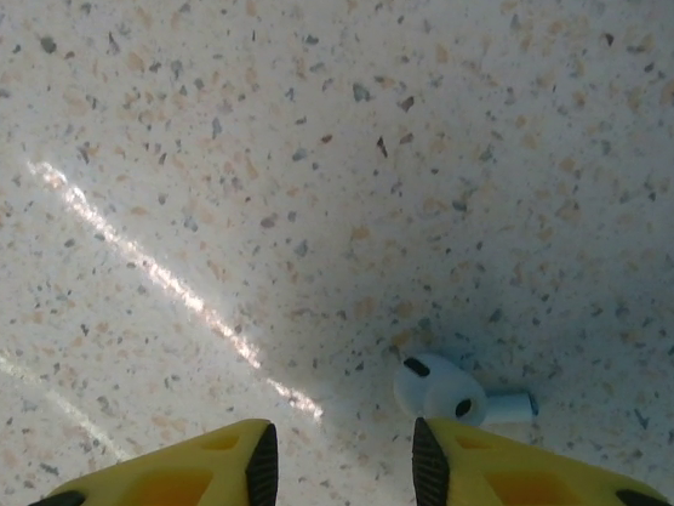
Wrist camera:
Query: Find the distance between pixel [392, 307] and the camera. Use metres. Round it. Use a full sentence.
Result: The distance from the camera to pixel [392, 307] is 0.11 metres.
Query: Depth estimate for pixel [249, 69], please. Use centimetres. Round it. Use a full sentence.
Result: The camera is separated from pixel [249, 69] by 10 centimetres.
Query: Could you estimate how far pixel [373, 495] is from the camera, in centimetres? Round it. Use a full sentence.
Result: Relative to the camera, pixel [373, 495] sits at a depth of 12 centimetres.
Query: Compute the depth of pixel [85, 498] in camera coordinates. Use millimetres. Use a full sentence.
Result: From the lens, pixel [85, 498] is about 61 millimetres away.
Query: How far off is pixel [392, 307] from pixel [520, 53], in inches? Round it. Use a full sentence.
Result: The Euclidean distance from pixel [520, 53] to pixel [392, 307] measures 2 inches.
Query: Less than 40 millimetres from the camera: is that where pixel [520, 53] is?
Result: No
